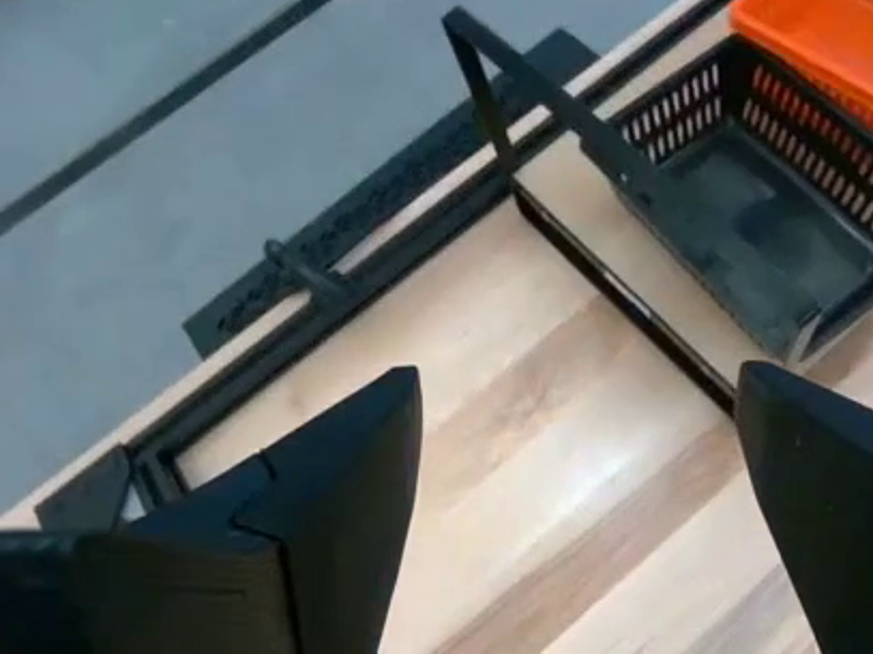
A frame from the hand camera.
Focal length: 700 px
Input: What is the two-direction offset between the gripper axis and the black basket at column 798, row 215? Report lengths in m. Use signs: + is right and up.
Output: [0.149, -0.046]
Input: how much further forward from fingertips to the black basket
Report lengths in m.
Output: 0.281
